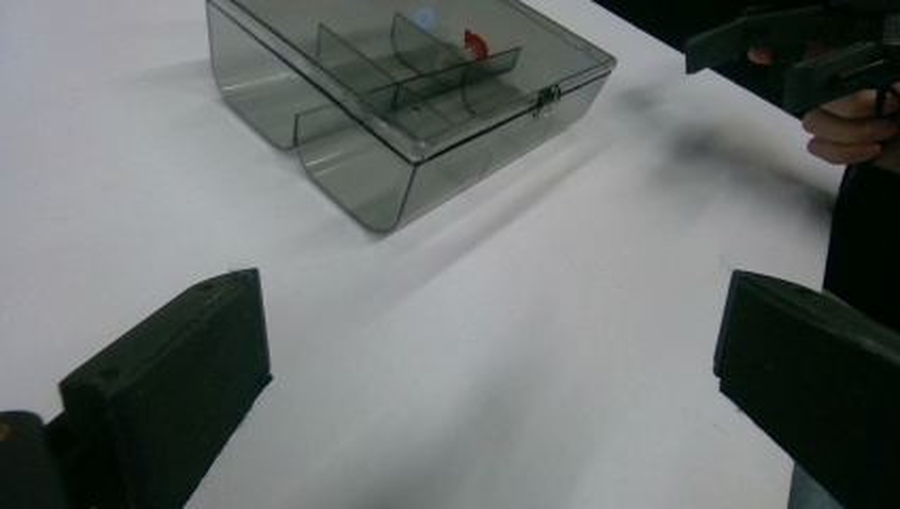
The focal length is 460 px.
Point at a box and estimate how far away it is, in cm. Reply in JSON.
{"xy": [410, 90], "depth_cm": 24.3}
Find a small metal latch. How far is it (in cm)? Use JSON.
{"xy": [548, 96], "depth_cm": 22.8}
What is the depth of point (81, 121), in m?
0.190
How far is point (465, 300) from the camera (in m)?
0.191
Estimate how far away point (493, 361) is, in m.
0.175
